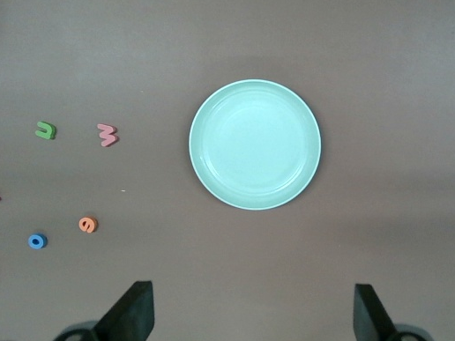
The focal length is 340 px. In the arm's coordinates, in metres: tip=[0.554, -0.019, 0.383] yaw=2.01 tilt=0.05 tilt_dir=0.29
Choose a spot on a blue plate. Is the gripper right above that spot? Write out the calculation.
Blue plate: at (254, 139)
Going straight down, the gripper lands at: (271, 165)
Error right in the image ≈ -0.026 m
Error up in the image ≈ 0.042 m
Image right, in the arm's axes = (cos(yaw), sin(yaw)) = (cos(2.01), sin(2.01)) = (-0.425, 0.905)
Image up, in the arm's axes = (-sin(yaw), cos(yaw)) = (-0.905, -0.425)
Move = error right × image right + error up × image up = -0.026 × (-0.425, 0.905) + 0.042 × (-0.905, -0.425) = (-0.027, -0.041) m
New position = tip + move = (0.554, -0.019) + (-0.027, -0.041) = (0.527, -0.060) m
Length of the move = √((-0.027)² + (-0.041)²) = 0.049 m
Lined up (within 0.02 m)? 0.049 ≥ 0.02, so no
